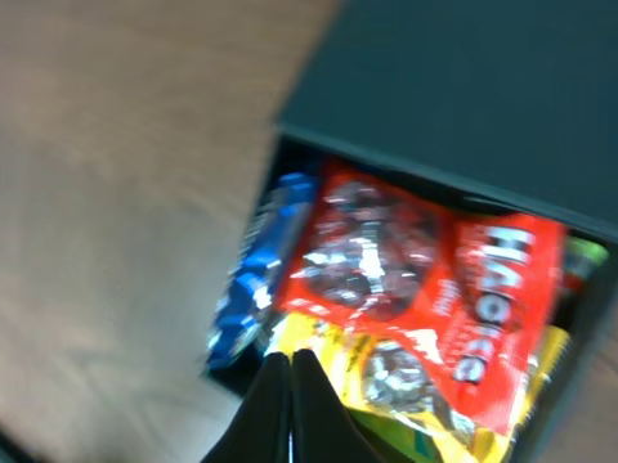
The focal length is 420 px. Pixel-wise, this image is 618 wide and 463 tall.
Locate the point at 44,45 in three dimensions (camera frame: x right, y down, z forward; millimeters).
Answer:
(-287, -202, 433)

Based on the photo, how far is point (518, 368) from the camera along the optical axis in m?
0.210

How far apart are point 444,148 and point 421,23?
86 mm

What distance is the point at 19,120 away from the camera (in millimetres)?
459

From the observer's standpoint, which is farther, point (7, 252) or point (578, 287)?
point (7, 252)

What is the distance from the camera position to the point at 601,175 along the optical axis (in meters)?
0.201

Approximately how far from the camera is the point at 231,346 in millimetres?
276

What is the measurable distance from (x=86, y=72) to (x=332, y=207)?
1.058 ft

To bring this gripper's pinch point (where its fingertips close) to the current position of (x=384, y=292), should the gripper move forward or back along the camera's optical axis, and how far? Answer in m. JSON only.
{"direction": "forward", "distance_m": 0.146}

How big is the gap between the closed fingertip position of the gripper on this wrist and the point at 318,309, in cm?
16.8

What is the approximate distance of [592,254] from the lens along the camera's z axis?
22.8cm

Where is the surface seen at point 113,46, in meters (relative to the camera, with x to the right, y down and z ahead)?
(-0.191, -0.181, 0.395)

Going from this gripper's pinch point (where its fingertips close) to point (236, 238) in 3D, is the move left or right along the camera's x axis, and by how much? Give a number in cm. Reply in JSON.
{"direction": "left", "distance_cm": 5.8}

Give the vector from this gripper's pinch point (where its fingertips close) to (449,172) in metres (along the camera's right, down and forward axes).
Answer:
(0.078, -0.065, 0.125)

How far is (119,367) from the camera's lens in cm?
43.6

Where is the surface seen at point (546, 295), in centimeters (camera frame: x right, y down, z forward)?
(11.2, 3.0, 20.4)

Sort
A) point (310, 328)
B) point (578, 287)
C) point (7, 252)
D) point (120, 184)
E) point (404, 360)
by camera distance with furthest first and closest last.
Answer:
1. point (7, 252)
2. point (120, 184)
3. point (310, 328)
4. point (404, 360)
5. point (578, 287)

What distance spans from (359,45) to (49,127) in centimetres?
36.7

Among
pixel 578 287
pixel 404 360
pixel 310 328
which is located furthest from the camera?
pixel 310 328

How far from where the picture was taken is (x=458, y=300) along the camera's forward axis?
221 millimetres

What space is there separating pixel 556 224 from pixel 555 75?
8.1 cm

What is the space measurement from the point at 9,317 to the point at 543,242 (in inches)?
22.92

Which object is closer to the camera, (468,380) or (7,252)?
(468,380)

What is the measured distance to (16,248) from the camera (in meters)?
0.484

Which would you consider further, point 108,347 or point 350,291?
point 108,347

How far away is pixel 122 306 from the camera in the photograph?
424 mm

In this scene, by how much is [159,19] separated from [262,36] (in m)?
0.112
